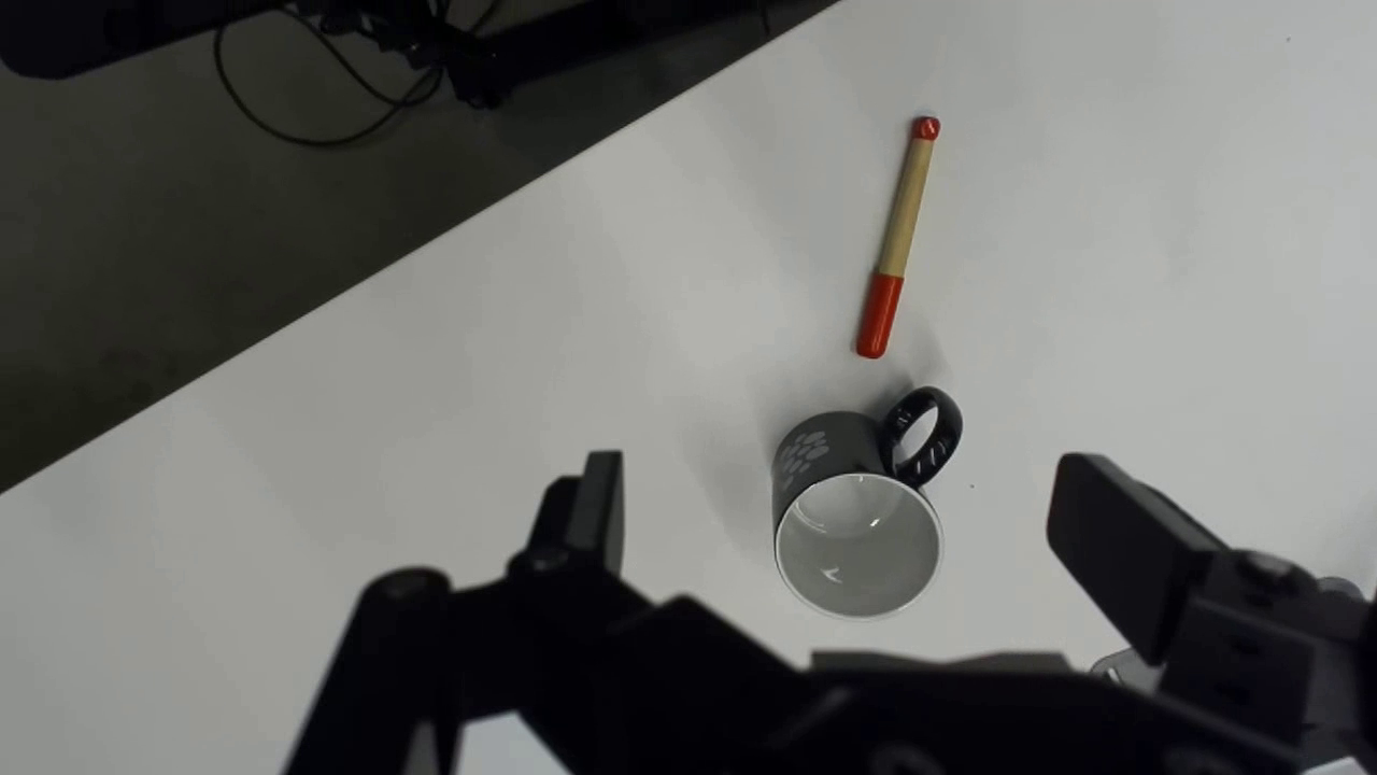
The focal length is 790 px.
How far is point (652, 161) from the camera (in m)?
0.470
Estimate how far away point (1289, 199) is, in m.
0.438
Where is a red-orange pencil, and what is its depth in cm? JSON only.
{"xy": [886, 281], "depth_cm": 46.1}
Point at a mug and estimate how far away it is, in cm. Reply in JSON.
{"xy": [857, 529], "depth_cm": 47.8}
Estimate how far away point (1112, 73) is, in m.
0.431
